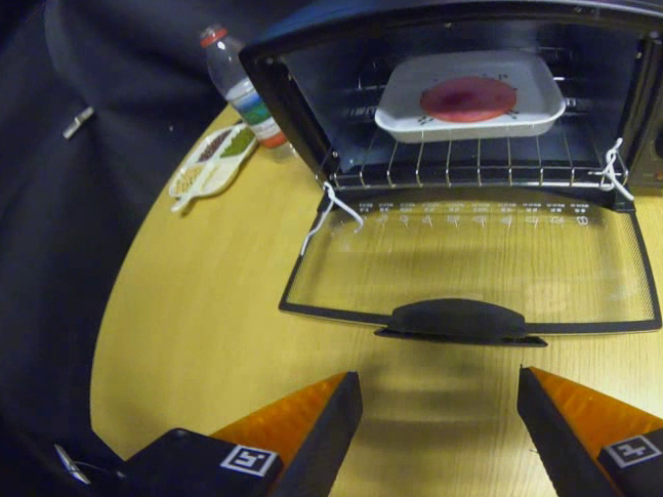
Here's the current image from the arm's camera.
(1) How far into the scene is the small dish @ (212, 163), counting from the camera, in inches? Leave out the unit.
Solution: 18.5
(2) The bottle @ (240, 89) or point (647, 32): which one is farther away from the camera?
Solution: bottle @ (240, 89)
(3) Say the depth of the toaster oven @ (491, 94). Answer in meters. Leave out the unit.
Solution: 0.227
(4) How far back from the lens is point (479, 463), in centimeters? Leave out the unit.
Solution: 16.5
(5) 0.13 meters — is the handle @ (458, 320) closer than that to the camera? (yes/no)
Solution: no
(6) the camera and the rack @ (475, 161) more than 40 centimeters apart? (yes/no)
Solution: no
